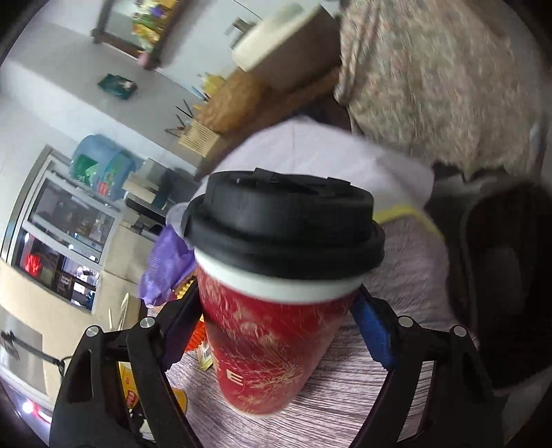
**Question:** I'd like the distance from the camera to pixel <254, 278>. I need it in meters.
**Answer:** 0.065

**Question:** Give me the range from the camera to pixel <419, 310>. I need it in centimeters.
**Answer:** 11.5

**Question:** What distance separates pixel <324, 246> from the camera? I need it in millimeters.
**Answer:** 66

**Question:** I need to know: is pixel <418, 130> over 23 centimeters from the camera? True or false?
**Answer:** true

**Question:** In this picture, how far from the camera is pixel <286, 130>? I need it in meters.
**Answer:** 0.369

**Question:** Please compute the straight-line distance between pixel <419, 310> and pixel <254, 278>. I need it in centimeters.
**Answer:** 12.6

